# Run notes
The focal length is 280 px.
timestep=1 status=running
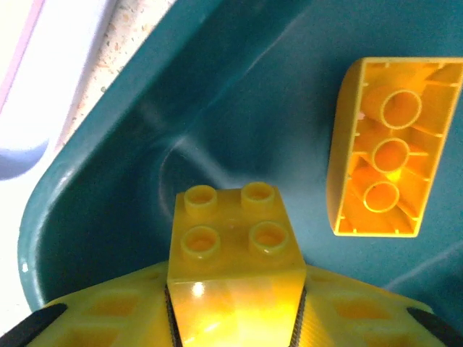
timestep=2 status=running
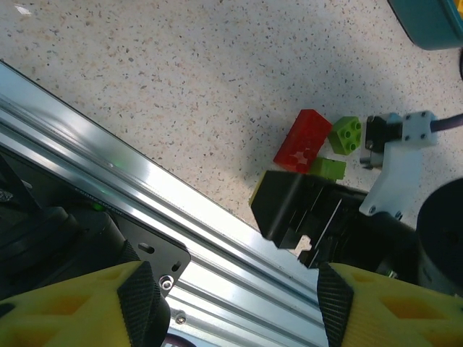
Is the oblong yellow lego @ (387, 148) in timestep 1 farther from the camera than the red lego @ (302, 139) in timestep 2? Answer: No
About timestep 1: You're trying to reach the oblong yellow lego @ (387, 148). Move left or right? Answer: right
